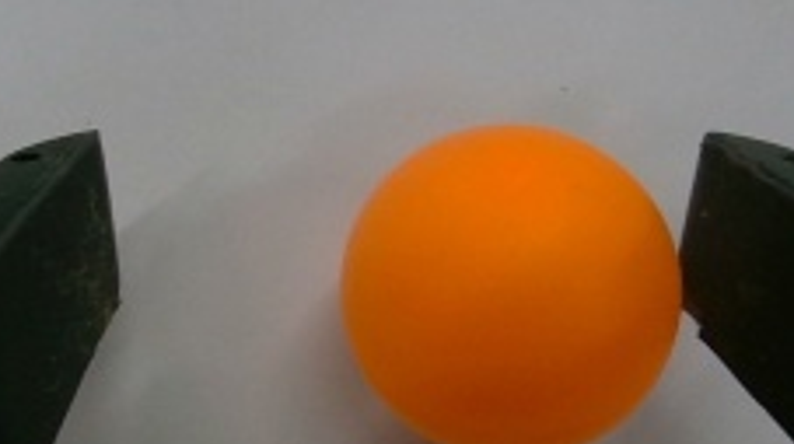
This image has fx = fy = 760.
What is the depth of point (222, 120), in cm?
11.7
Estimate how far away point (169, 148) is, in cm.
11.5
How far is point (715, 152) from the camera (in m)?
0.091
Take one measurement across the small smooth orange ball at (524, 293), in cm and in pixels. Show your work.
True size ≈ 3.8 cm
Edges: (344, 293), (680, 293)
Size in the image = 680 - 344 = 336 px
